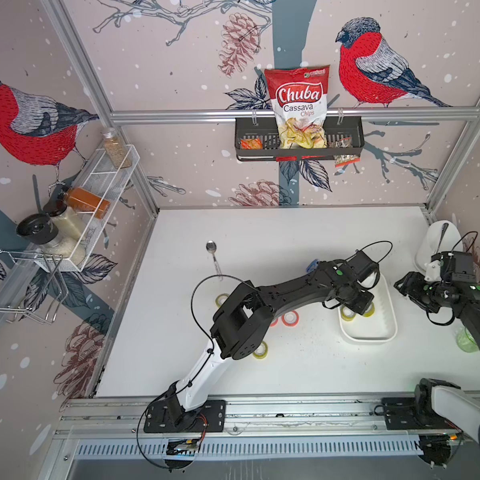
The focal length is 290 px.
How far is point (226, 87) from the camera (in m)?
0.910
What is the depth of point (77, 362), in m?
0.810
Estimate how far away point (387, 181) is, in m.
1.210
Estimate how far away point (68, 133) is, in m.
0.798
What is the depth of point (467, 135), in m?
0.999
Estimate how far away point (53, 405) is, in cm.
75.1
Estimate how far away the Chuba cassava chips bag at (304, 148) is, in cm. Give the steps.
Edges: (281, 148), (327, 147)
Physical size ≈ 14.1 cm
Size in pixels = sqrt((327 - 281)^2 + (148 - 147)^2) = 46 px
Distance = focal length * physical size / size in pixels = 290 * 14.1 / 46 = 88.9 cm
